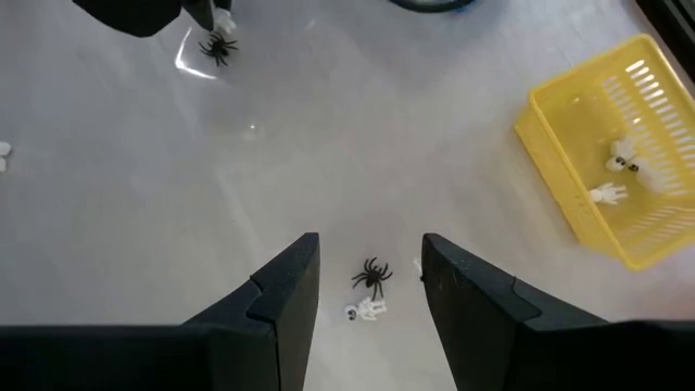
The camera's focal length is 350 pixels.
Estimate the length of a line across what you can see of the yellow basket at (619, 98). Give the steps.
Real span: about 15.2 cm
Opposite edges: (576, 67), (680, 248)
Span in pixels = sqrt((680 - 576)^2 + (248 - 67)^2) = 209 px
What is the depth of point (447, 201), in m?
0.309
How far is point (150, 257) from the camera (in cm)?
29.7
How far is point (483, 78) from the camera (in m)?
0.324
